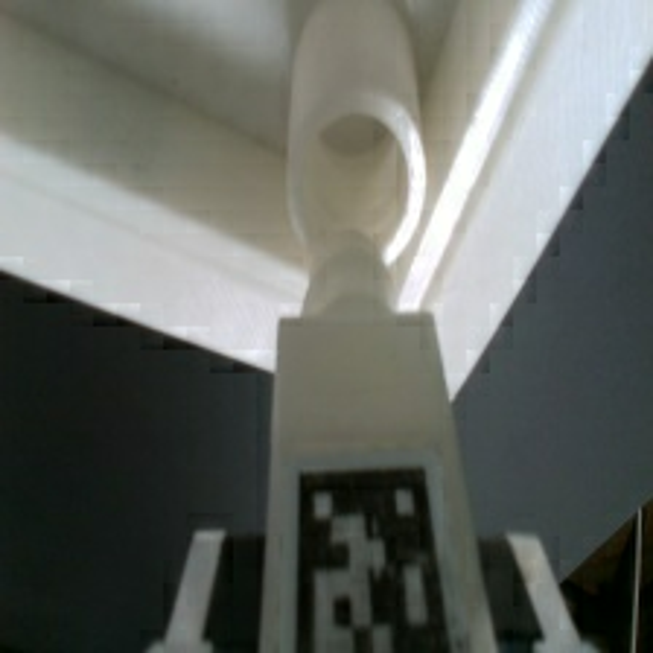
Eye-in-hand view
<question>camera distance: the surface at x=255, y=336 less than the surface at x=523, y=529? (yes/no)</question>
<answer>Yes.</answer>
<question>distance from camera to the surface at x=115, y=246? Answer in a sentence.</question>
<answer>Its depth is about 117 millimetres.</answer>
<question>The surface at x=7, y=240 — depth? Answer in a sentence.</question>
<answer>That's 117 millimetres.</answer>
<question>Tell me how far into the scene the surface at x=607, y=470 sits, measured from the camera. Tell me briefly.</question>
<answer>Roughly 216 millimetres from the viewpoint.</answer>
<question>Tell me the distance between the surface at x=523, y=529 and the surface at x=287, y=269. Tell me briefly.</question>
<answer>About 177 millimetres apart.</answer>
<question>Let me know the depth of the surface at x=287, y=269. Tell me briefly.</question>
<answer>Close to 120 millimetres.</answer>
